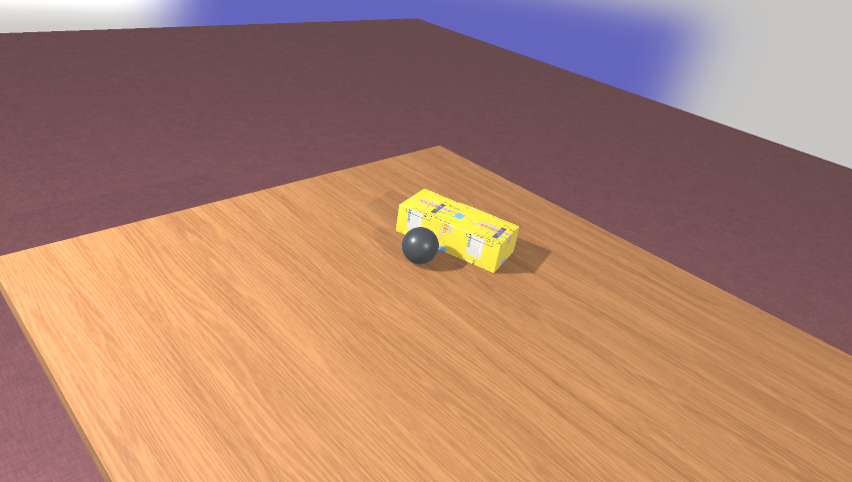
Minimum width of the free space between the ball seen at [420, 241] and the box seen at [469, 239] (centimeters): 1.6 cm
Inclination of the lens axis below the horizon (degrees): 31 degrees
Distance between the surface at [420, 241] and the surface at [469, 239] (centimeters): 6.0 cm
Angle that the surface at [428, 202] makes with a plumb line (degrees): 90 degrees
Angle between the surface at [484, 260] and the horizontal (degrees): 90 degrees
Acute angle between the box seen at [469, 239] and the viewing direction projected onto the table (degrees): 65 degrees
